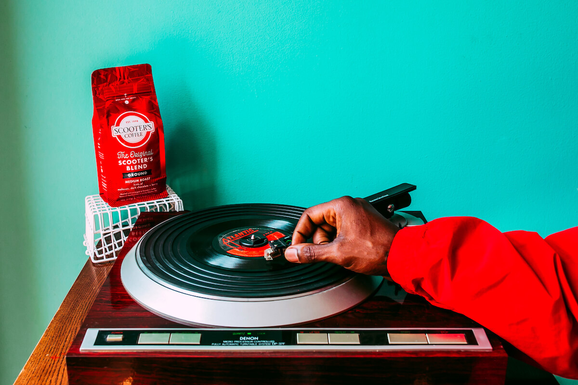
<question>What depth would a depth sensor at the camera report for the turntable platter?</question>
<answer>25.3 in</answer>
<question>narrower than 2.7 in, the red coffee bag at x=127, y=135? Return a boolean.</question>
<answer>False</answer>
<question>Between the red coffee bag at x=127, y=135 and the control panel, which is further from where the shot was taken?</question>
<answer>The red coffee bag</answer>
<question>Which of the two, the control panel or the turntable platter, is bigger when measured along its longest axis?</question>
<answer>The control panel</answer>
